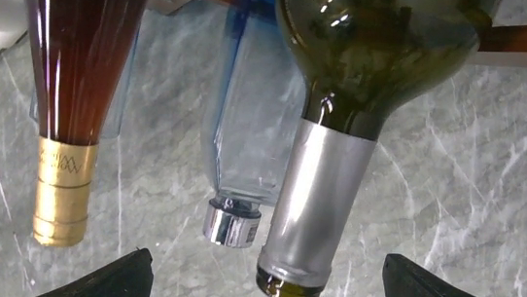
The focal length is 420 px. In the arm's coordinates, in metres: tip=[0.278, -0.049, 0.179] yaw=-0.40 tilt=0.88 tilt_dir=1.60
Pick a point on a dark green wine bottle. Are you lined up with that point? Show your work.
Dark green wine bottle: pixel (368, 32)
Where the gripper would land, going straight down: (278, 253)
Error right in the picture ~ 0.036 m
Error up in the picture ~ 0.072 m
Picture right, in the arm's axes = (cos(yaw), sin(yaw)) = (cos(-0.40), sin(-0.40)) = (0.921, -0.389)
Picture up, in the arm's axes = (-sin(yaw), cos(yaw)) = (0.389, 0.921)
Move = error right * picture right + error up * picture up = 0.036 * (0.921, -0.389) + 0.072 * (0.389, 0.921) = (0.061, 0.052) m
Target = tip + move = (0.278, -0.049) + (0.061, 0.052) = (0.339, 0.003) m
Length of the move = sqrt(0.061**2 + 0.052**2) = 0.080 m
Lined up (within 0.02 m)? 0.080 >= 0.02, so no
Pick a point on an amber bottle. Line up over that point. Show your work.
Amber bottle: pixel (81, 52)
Where the gripper would land, going straight down: (278, 253)
Error right in the picture ~ -0.114 m
Error up in the picture ~ 0.089 m
Picture right, in the arm's axes = (cos(yaw), sin(yaw)) = (cos(-0.40), sin(-0.40)) = (0.921, -0.389)
Picture up, in the arm's axes = (-sin(yaw), cos(yaw)) = (0.389, 0.921)
Move = error right * picture right + error up * picture up = -0.114 * (0.921, -0.389) + 0.089 * (0.389, 0.921) = (-0.070, 0.126) m
Target = tip + move = (0.278, -0.049) + (-0.070, 0.126) = (0.208, 0.077) m
Length of the move = sqrt((-0.070)**2 + 0.126**2) = 0.144 m
Lined up before the move (within 0.02 m)? 0.144 >= 0.02, so no
